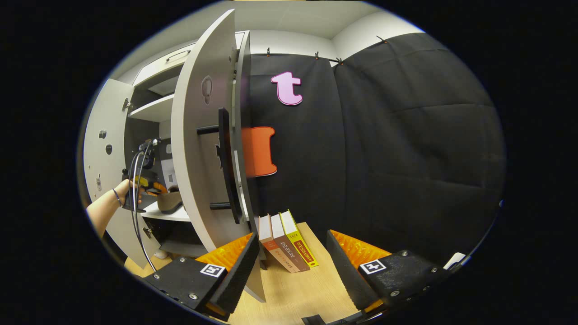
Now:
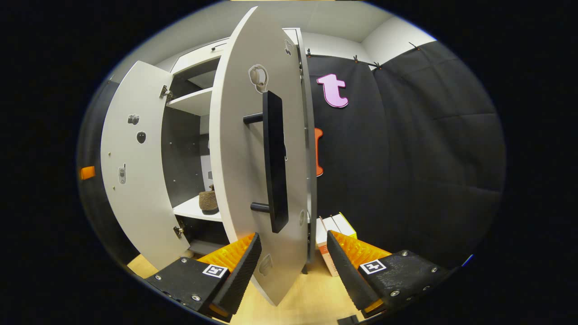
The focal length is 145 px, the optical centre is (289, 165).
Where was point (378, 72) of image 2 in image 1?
[339, 68]
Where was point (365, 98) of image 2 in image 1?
[320, 94]
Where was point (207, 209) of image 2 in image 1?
[164, 210]
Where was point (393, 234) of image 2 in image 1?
[358, 228]
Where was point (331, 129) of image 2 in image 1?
[283, 127]
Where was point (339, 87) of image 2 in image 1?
[294, 85]
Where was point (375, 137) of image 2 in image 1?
[330, 133]
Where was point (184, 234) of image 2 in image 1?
[154, 235]
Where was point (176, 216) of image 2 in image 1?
[143, 218]
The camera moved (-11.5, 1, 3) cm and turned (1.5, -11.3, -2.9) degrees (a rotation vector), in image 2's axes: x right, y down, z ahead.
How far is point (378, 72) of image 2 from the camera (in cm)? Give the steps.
In image 1: (339, 68)
Lens distortion: too large to triangulate
Depth ≈ 80.1 cm
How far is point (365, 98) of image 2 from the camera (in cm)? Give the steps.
In image 1: (320, 94)
Lens distortion: too large to triangulate
Depth ≈ 83.7 cm
